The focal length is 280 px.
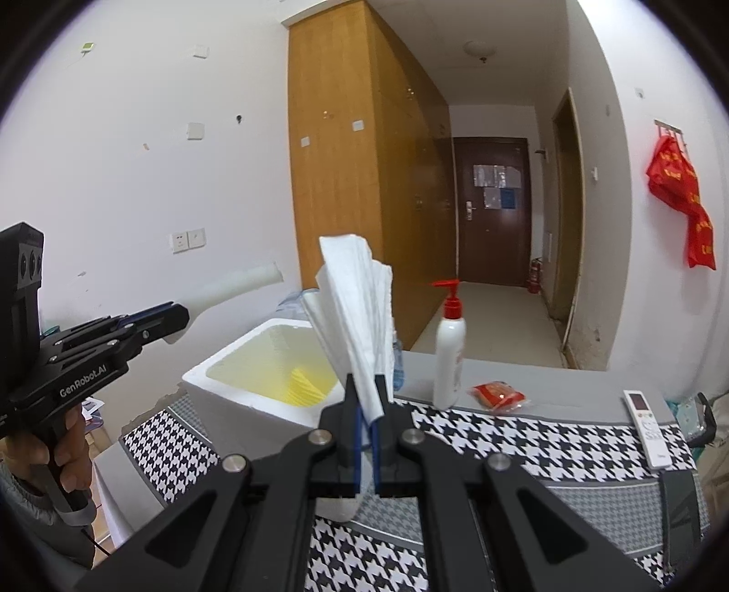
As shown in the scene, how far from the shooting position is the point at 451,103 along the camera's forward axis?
113.39 inches

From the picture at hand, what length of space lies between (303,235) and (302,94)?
942 millimetres

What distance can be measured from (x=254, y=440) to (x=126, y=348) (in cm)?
14.4

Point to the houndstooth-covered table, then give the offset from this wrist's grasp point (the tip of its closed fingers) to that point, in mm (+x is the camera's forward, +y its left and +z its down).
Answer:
(523, 437), offset (193, -225, 145)

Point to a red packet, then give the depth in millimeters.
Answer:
(499, 394), 389 millimeters

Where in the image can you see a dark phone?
(681,514)

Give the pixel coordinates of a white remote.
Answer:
(646, 426)

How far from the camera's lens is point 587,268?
1.393m

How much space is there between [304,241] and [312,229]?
3.93 inches

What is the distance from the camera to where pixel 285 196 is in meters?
1.547

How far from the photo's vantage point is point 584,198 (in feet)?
4.465

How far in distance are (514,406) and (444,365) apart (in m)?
0.137

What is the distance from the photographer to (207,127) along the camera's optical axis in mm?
973

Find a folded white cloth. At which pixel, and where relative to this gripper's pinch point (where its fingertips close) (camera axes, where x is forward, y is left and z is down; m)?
(359, 318), offset (-0.004, 0.003, -0.032)

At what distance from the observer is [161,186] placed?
2.820 feet

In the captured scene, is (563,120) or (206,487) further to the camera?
(563,120)

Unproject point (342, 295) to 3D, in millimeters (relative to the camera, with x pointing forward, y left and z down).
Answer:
(132, 10, -7)

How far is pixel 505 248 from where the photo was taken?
11.015ft

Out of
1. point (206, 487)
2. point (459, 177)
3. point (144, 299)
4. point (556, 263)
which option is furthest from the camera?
point (459, 177)

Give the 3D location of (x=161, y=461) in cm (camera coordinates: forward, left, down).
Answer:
(29.5, 31.2, 23.3)

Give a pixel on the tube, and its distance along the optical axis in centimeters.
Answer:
[237, 284], 18.6 centimeters

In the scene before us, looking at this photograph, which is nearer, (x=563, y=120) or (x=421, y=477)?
(x=421, y=477)

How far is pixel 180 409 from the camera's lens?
421 millimetres
